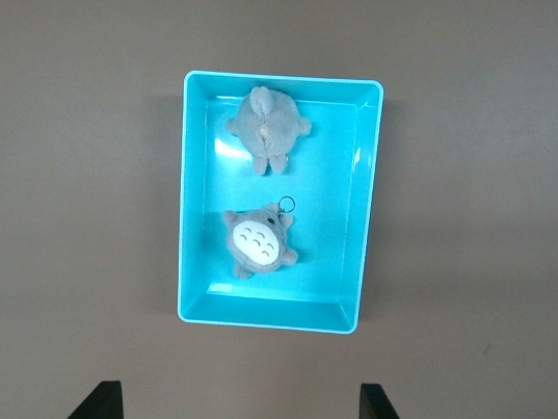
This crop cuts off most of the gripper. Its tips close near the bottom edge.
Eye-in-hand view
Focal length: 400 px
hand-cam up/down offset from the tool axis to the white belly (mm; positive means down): -43
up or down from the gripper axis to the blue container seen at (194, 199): up
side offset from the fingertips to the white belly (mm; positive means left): -3
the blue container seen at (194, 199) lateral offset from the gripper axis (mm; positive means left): 90
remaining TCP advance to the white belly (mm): 390
